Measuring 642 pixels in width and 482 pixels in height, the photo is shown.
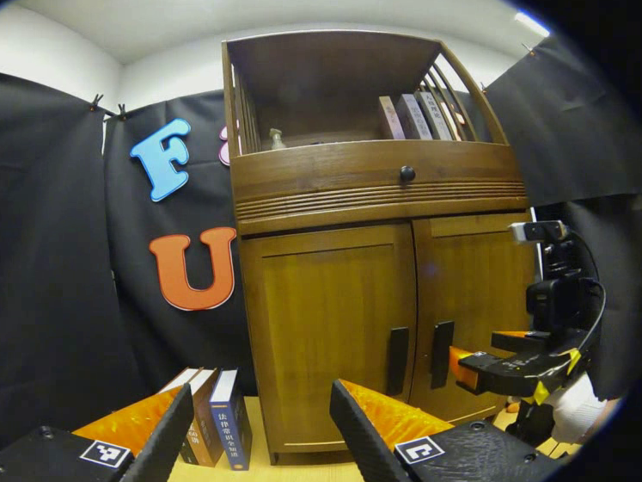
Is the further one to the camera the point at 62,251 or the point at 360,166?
the point at 62,251

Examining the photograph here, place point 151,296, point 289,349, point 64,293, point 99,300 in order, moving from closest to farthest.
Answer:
point 289,349, point 64,293, point 99,300, point 151,296

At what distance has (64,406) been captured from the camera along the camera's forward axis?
0.386 meters

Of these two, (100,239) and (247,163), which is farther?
(100,239)

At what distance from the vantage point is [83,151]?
0.679 metres

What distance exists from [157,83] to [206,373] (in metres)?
1.393

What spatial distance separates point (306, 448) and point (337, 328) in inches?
12.78

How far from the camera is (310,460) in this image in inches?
17.63

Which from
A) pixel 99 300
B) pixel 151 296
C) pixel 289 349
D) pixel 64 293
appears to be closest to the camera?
pixel 289 349

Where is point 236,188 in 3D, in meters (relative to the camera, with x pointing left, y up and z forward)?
(0.131, 0.097, 0.418)

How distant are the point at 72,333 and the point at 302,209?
0.806 metres

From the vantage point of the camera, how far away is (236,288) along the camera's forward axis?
33.73 inches

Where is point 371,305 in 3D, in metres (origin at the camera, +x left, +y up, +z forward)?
(-0.084, -0.113, 0.425)

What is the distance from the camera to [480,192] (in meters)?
0.432

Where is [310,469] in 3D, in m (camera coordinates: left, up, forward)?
(-0.015, -0.574, 0.414)

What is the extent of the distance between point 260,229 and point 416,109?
1.941 ft

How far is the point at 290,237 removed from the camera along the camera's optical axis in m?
0.419

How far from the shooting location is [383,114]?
678 mm

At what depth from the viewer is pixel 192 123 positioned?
2.938ft

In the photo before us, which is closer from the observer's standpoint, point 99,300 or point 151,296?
point 99,300

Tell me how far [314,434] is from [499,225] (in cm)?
56.6

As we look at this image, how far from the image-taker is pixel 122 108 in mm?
841

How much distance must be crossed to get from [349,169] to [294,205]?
0.111 metres
